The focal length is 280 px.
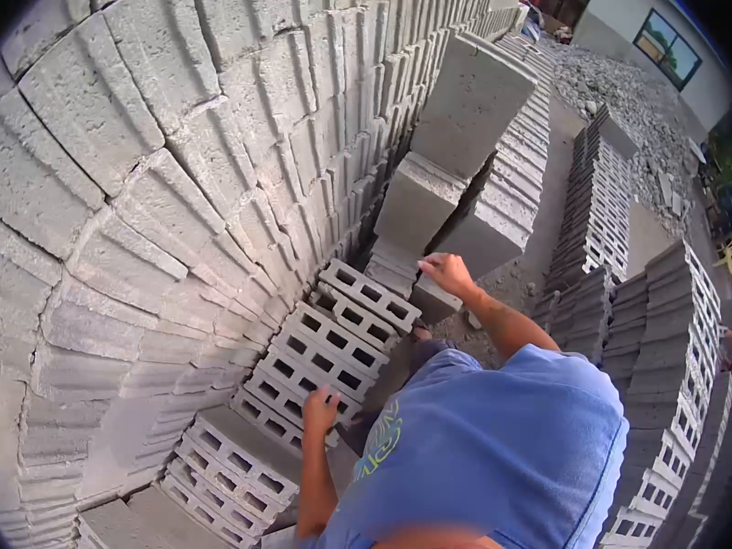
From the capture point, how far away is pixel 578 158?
68.39 inches

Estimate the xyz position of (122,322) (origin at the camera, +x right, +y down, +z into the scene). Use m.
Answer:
(-0.369, 0.067, 0.301)

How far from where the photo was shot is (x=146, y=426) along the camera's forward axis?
1.501 feet

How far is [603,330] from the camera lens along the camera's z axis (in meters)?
0.74

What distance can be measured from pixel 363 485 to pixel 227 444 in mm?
675

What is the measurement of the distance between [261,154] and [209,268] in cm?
23.0

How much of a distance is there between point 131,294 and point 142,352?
15.8cm

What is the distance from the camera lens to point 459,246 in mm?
839

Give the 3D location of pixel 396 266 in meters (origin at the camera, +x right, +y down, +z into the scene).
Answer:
(0.118, -0.029, 1.086)

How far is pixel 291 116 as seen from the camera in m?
0.46

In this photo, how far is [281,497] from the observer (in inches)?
24.41

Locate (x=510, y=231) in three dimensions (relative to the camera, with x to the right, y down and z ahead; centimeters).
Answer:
(41.3, -12.7, 72.3)

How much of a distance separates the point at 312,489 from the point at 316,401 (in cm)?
20.1

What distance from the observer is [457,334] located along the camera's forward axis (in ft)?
4.40

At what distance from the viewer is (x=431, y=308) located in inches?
52.88

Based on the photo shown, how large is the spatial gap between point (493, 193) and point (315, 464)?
0.84 m

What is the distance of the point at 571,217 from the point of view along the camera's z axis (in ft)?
4.75

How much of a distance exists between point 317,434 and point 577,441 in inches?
19.82
